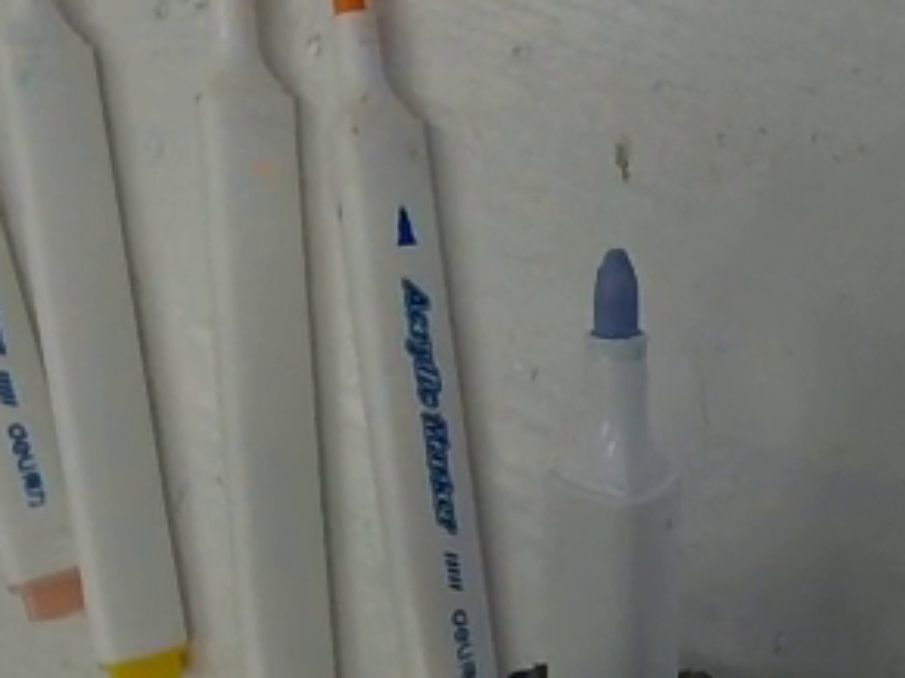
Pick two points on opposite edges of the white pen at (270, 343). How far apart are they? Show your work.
Real size ≈ 1.2 cm
Opposite edges: (216, 347), (309, 341)
Size in the image = √((309 - 216)² + (347 - 341)²) = 93 px
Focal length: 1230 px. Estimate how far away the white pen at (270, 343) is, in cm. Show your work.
Distance = focal length × real size / size in the image = 1230 × 1.2 / 93 = 15.9 cm
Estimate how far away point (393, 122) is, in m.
0.151
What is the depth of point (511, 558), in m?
0.166
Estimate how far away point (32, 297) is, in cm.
17.8
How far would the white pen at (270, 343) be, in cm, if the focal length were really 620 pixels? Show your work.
Distance = focal length × real size / size in the image = 620 × 1.2 / 93 = 8.0 cm
